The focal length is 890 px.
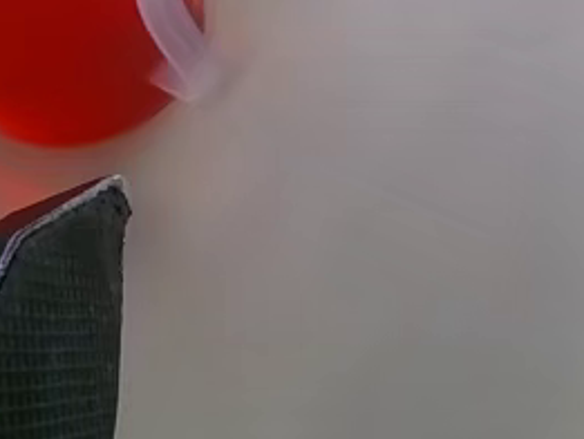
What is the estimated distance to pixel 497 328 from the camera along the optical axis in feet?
0.699

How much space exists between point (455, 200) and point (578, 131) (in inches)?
1.52

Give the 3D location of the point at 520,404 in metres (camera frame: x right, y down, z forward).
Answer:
(0.052, 0.042, 0.205)

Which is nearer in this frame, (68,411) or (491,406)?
(68,411)

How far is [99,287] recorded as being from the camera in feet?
0.309

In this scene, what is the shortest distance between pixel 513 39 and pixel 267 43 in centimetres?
7.0

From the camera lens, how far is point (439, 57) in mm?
246

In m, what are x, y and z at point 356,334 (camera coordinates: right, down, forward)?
(0.016, 0.027, 0.217)

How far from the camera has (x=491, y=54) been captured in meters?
0.244

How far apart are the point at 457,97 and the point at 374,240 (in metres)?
0.048

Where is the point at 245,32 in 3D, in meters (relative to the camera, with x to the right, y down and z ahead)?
(-0.014, -0.055, 0.257)

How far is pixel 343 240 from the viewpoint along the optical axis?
22.7cm

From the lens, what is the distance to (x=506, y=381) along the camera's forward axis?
208 millimetres

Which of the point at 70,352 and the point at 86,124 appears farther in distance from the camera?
the point at 86,124

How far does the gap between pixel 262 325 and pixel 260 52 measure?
0.080m

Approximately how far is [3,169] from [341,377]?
111 mm

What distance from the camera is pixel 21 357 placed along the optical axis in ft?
0.248

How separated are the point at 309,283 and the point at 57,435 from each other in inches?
5.80

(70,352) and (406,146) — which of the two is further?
(406,146)

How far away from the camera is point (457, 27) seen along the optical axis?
0.818 ft

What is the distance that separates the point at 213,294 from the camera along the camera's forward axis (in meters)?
0.226
